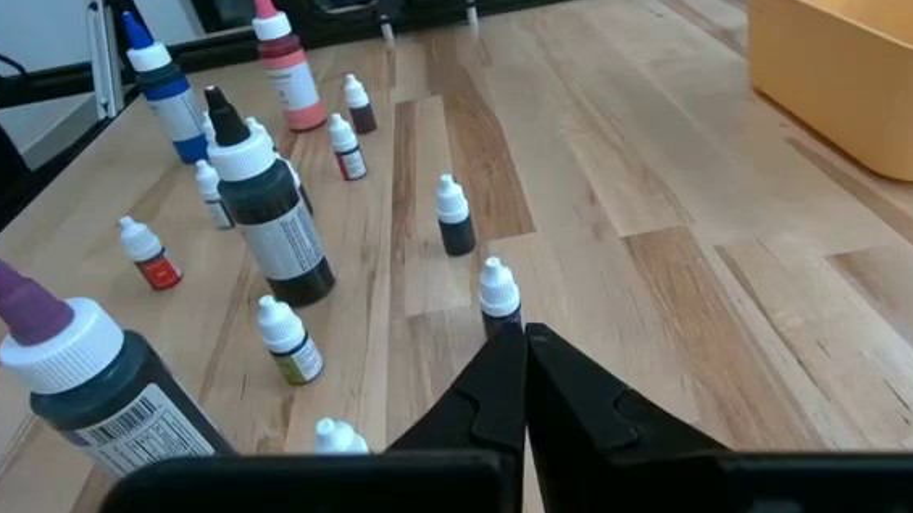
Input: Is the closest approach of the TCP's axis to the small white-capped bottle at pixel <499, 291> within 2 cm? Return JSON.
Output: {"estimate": false}
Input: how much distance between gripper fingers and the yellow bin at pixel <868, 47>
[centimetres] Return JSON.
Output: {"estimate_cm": 27.9}
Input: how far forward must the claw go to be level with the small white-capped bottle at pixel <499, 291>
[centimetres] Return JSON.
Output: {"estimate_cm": 10.8}
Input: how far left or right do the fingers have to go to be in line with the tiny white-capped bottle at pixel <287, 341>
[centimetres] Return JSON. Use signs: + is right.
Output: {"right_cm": -9.5}
